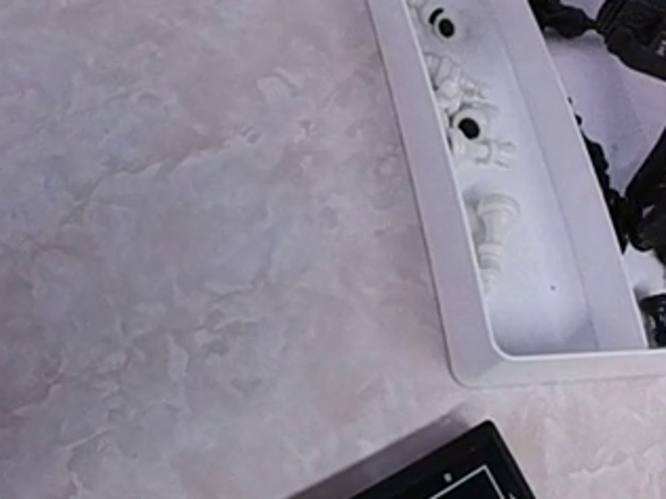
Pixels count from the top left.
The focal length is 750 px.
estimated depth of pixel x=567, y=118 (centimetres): 36
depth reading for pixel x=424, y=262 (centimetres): 32
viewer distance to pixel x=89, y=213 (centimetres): 29
